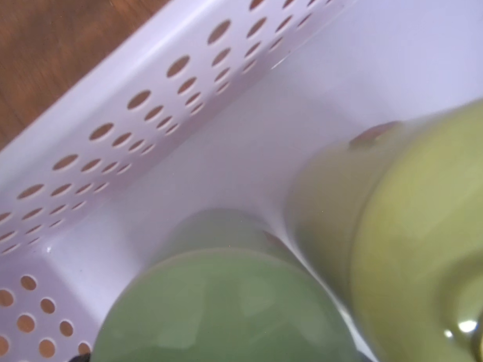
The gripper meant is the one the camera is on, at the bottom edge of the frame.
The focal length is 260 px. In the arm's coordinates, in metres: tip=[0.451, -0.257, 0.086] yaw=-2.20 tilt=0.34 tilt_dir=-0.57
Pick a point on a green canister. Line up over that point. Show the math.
Green canister: at (216, 320)
Where the gripper would land: (222, 286)
Offset right in the picture ≈ -0.001 m
Offset up in the picture ≈ 0.028 m, ignoring height (the point only appears below the landing spot because of the viewpoint)
Picture right, in the arm's axes = (cos(yaw), sin(yaw)) = (cos(-2.20), sin(-2.20)) = (-0.589, -0.808)
Picture up, in the arm's axes = (-sin(yaw), cos(yaw)) = (0.808, -0.589)
Move = offset right × picture right + offset up × picture up = -0.001 × (-0.589, -0.808) + 0.028 × (0.808, -0.589) = (0.023, -0.016) m
Goal = tip + move = (0.451, -0.257) + (0.023, -0.016) = (0.474, -0.273) m
Distance to move = √(0.023² + (-0.016)²) = 0.028 m
Lined up to begin with (within 0.02 m)? 0.028 ≥ 0.02, so no
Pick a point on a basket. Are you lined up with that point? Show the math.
Basket: at (93, 134)
Where the gripper would land: (222, 286)
Offset right in the picture ≈ -0.041 m
Offset up in the picture ≈ 0.074 m
Picture right, in the arm's axes = (cos(yaw), sin(yaw)) = (cos(-2.20), sin(-2.20)) = (-0.589, -0.808)
Picture up, in the arm's axes = (-sin(yaw), cos(yaw)) = (0.808, -0.589)
Move = offset right × picture right + offset up × picture up = -0.041 × (-0.589, -0.808) + 0.074 × (0.808, -0.589) = (0.084, -0.010) m
Goal = tip + move = (0.451, -0.257) + (0.084, -0.010) = (0.535, -0.267) m
Distance to move = √(0.084² + (-0.010)²) = 0.085 m
Lined up (within 0.02 m)? 0.085 ≥ 0.02, so no
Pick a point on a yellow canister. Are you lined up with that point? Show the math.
Yellow canister: at (460, 215)
Where the gripper would land: (222, 286)
Offset right in the picture ≈ 0.056 m
Offset up in the picture ≈ 0.053 m
Picture right, in the arm's axes = (cos(yaw), sin(yaw)) = (cos(-2.20), sin(-2.20)) = (-0.589, -0.808)
Picture up, in the arm's axes = (-sin(yaw), cos(yaw)) = (0.808, -0.589)
Move = offset right × picture right + offset up × picture up = 0.056 × (-0.589, -0.808) + 0.053 × (0.808, -0.589) = (0.010, -0.076) m
Goal = tip + move = (0.451, -0.257) + (0.010, -0.076) = (0.461, -0.333) m
Distance to move = √(0.010² + (-0.076)²) = 0.077 m
Lined up (within 0.02 m)? 0.077 ≥ 0.02, so no
